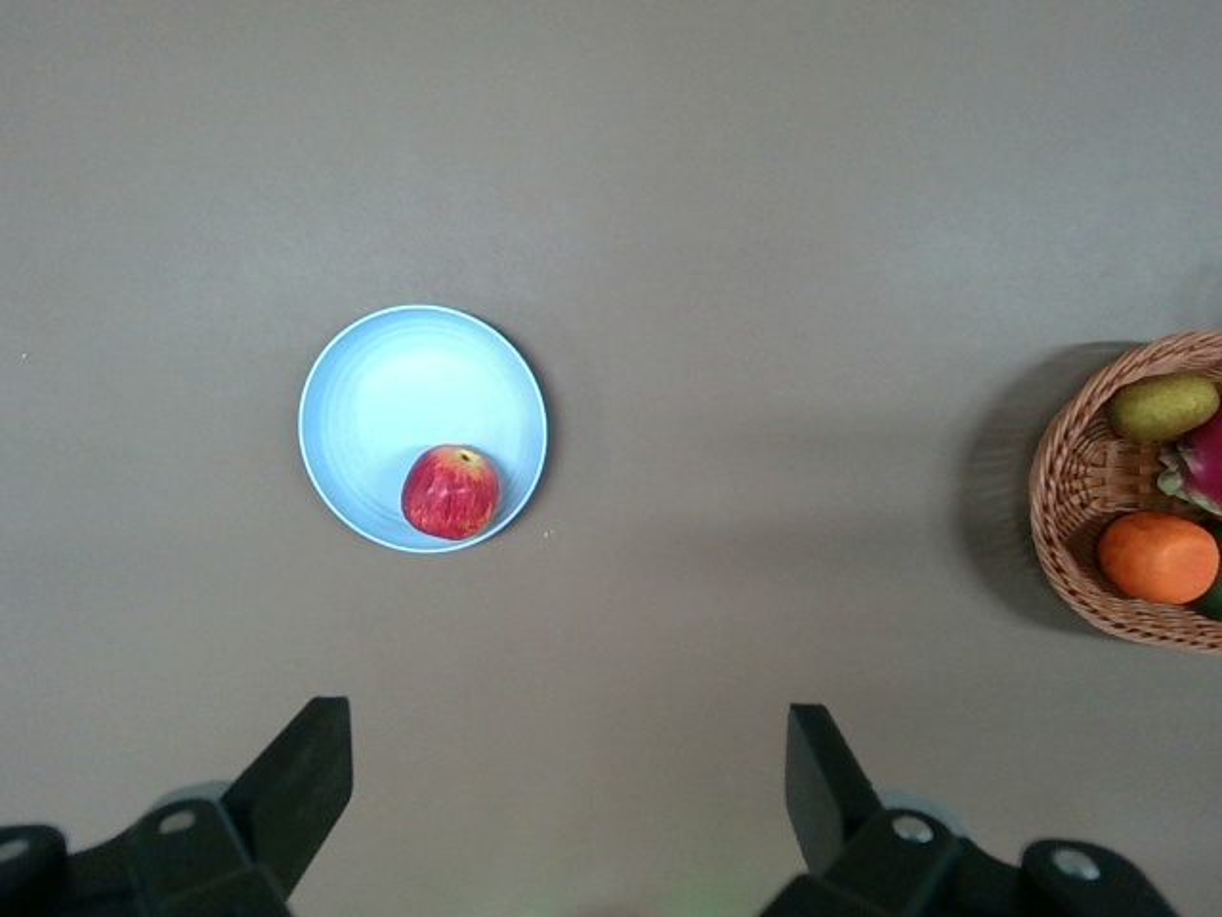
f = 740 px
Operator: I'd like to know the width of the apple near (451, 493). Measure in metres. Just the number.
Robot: 0.069
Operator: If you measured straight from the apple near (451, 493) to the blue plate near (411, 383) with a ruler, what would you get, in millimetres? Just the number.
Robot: 108
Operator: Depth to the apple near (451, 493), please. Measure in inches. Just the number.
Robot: 21.9
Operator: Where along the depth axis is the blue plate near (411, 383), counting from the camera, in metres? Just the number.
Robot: 0.600
